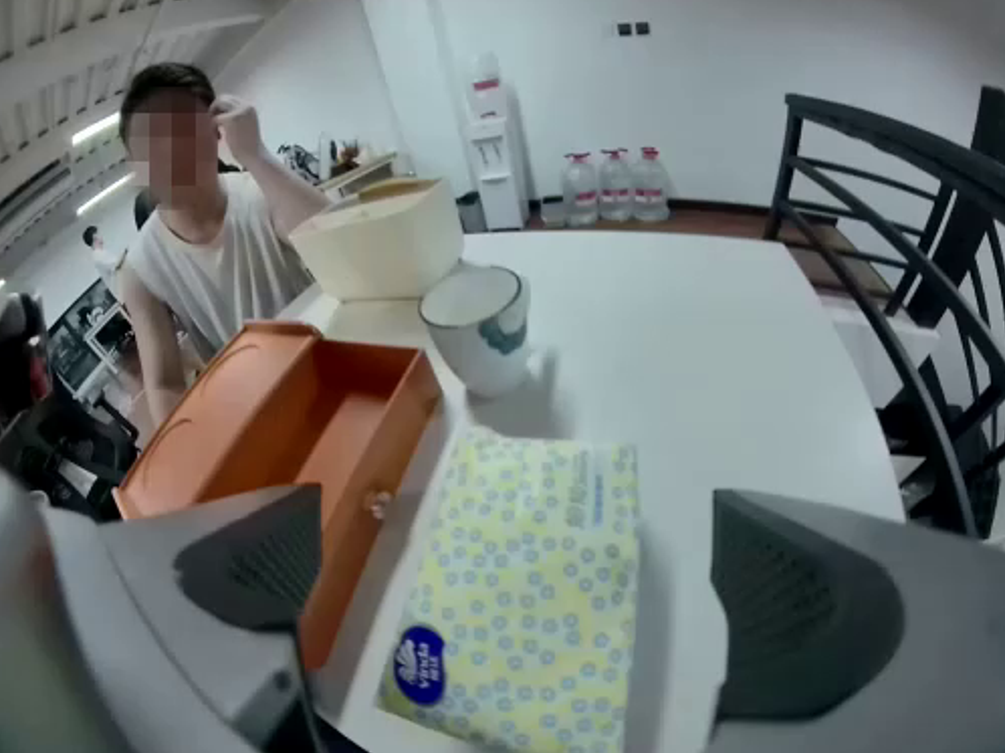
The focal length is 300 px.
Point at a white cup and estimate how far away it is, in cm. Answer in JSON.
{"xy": [475, 324], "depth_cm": 19.6}
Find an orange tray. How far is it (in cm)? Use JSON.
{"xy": [323, 398], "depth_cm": 26.8}
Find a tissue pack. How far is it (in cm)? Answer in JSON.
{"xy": [525, 598], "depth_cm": 11.2}
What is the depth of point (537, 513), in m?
0.137
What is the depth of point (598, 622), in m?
0.101
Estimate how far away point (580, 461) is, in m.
0.153
